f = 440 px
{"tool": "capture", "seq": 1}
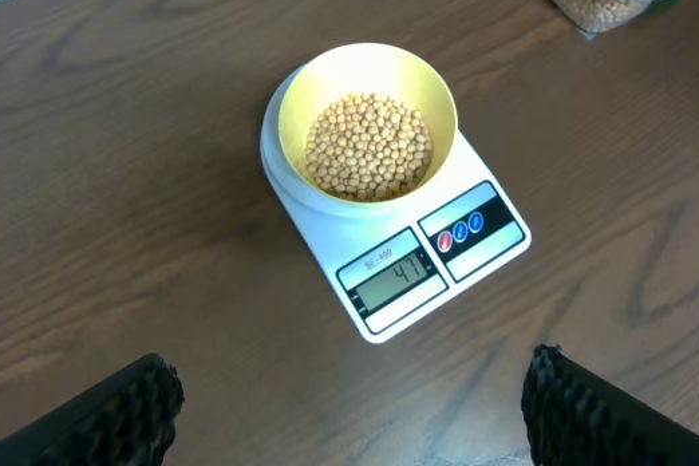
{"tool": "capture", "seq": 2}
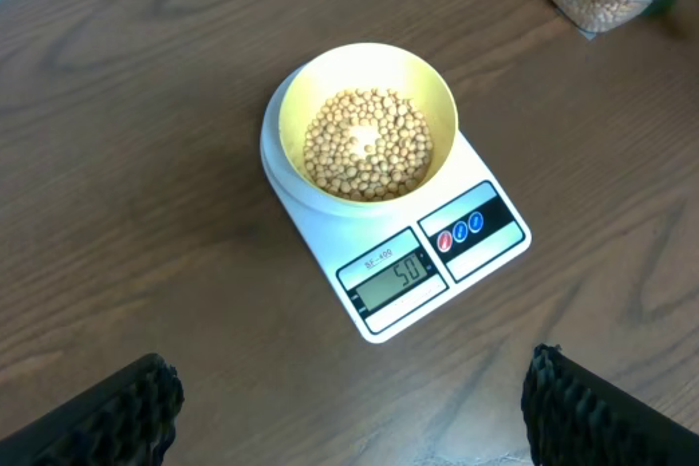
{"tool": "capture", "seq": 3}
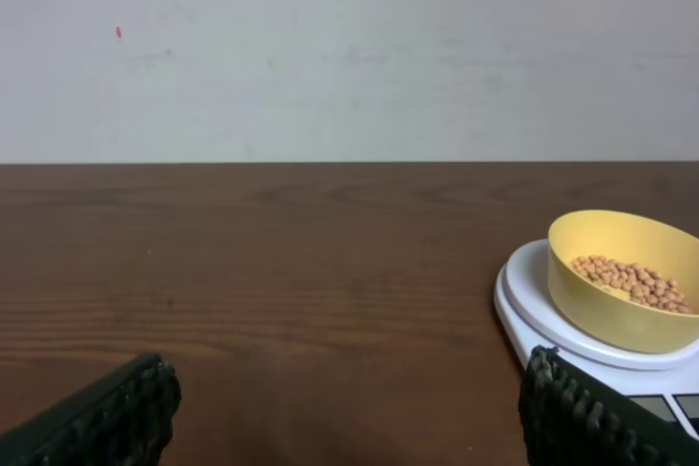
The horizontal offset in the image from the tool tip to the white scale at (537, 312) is 0.132 meters right.
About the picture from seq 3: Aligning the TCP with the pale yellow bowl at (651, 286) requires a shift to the right.
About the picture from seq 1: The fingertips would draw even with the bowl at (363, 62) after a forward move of 0.262 meters.
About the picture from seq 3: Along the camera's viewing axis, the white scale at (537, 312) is 0.309 meters out.
